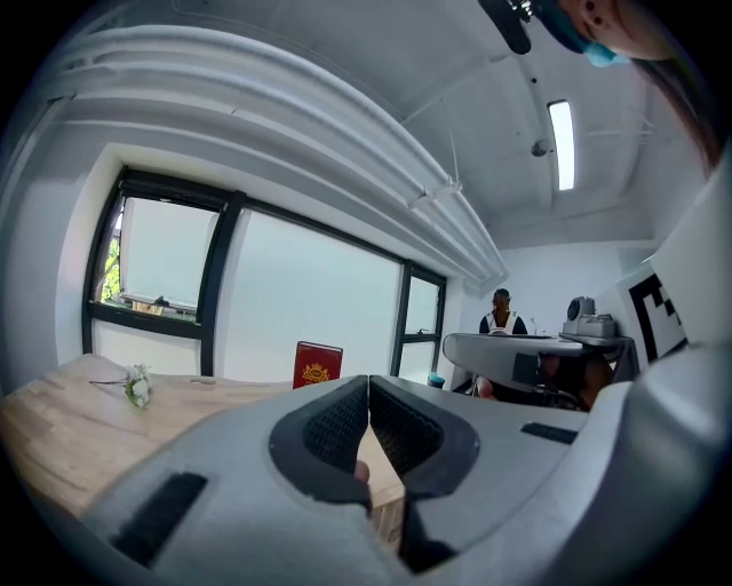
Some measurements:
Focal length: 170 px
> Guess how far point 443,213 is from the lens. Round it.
approximately 1.2 metres
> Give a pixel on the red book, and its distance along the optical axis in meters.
318,364, 0.6 metres
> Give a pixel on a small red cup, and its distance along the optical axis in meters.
I can't see the small red cup here.
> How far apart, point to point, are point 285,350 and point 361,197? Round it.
approximately 1.2 metres
